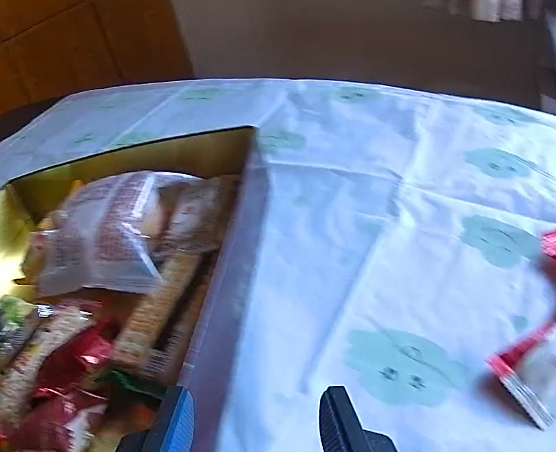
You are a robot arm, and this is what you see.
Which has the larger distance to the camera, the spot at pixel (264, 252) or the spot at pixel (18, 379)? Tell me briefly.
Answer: The farther one is the spot at pixel (264, 252).
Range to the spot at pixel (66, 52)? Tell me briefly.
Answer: About 127.8 cm from the camera.
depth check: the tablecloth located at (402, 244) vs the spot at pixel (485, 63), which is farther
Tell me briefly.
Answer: The spot at pixel (485, 63) lies farther out.
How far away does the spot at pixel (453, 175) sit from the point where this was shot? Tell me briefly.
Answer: The spot at pixel (453, 175) sits about 32.4 cm away.
